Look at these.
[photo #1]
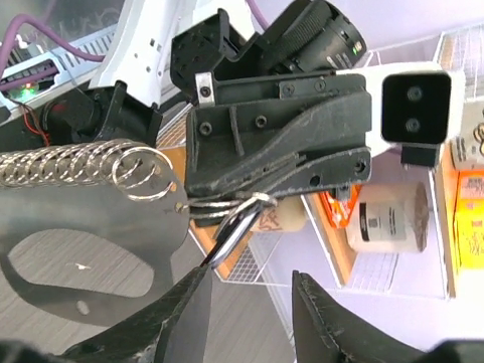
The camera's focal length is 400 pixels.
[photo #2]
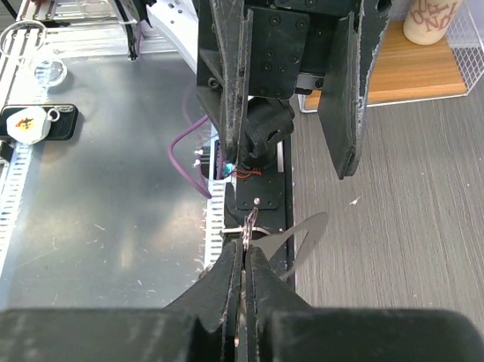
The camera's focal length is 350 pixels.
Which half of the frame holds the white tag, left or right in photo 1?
right
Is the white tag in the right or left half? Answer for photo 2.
left
